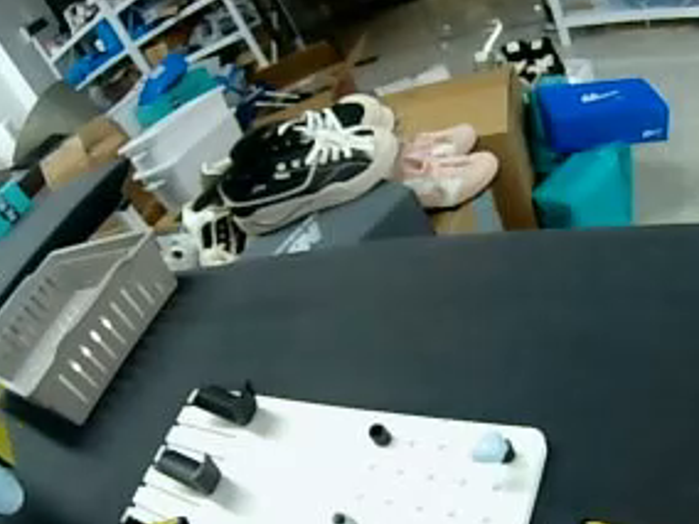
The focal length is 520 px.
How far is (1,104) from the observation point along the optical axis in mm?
4128

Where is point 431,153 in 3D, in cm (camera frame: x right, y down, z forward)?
(15.4, -20.9, 96.8)

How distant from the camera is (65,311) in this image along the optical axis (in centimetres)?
76.5

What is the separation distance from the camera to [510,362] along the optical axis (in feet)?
1.047

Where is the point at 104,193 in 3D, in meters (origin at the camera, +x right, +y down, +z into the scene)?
(-0.751, -0.231, 1.470)

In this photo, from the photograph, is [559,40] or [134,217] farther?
[559,40]

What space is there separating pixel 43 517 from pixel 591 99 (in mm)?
1391

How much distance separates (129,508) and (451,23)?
13.085 feet

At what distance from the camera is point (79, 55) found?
4304 millimetres

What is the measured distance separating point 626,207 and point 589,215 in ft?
0.694

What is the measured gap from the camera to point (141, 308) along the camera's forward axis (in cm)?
57.5

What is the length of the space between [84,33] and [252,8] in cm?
179.6

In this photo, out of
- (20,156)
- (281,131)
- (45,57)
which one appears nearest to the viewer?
(281,131)

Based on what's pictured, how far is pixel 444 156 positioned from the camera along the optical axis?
3.202ft

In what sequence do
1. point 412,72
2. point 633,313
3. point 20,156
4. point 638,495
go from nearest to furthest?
point 638,495
point 633,313
point 412,72
point 20,156

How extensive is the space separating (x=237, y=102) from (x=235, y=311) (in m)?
2.434

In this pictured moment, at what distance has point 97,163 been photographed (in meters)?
2.183

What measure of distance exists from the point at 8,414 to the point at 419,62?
310.6 centimetres

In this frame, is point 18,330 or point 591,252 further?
point 18,330

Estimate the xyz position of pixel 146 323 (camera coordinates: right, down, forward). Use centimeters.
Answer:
(-24.2, 6.7, 58.1)

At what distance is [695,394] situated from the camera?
9.48 inches

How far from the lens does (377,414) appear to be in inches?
12.80

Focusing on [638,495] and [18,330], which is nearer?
[638,495]
